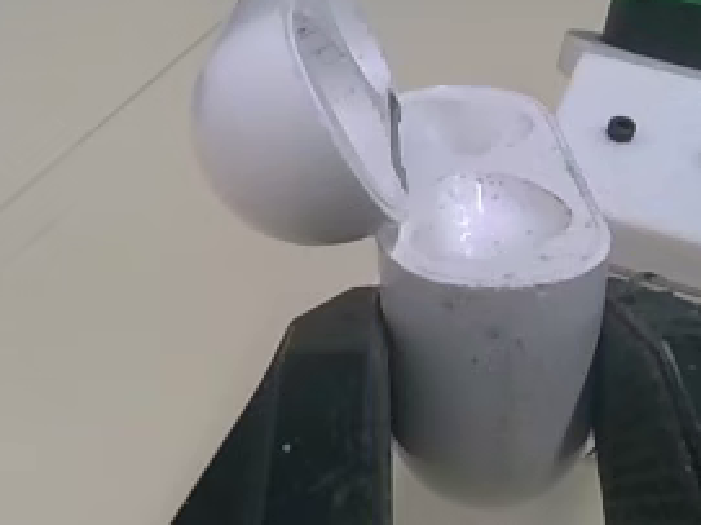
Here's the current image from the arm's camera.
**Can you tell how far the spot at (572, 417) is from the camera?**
3.4 inches or so.

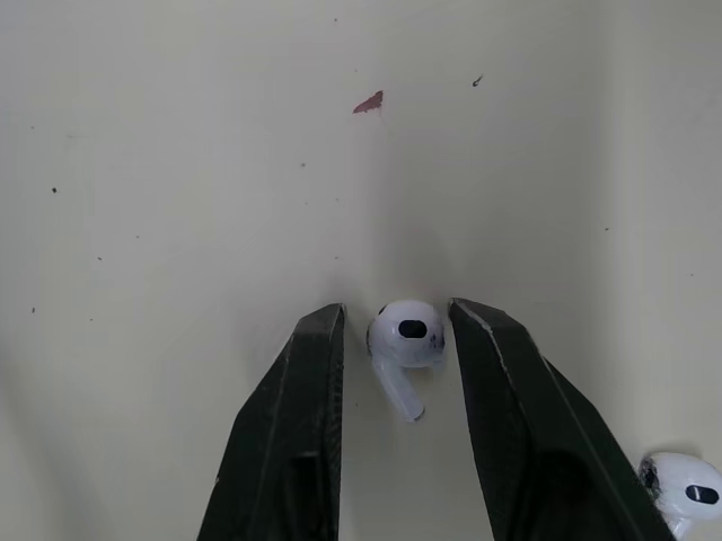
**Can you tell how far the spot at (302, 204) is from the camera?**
3.8 inches or so.

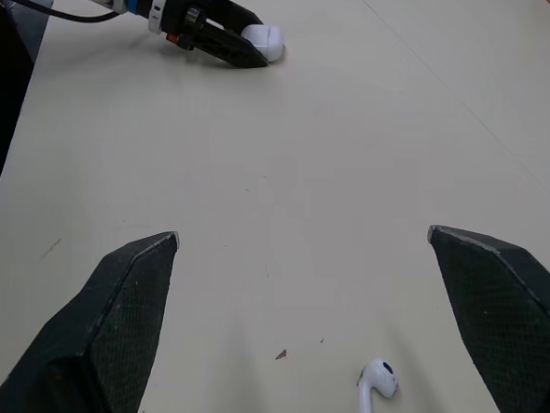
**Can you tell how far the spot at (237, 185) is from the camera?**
10.3 inches or so.

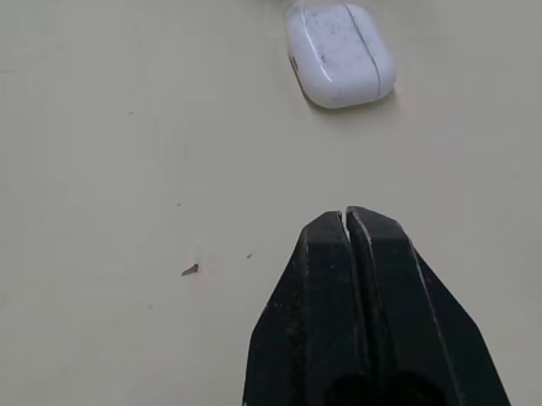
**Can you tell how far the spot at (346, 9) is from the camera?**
8.6 inches or so.

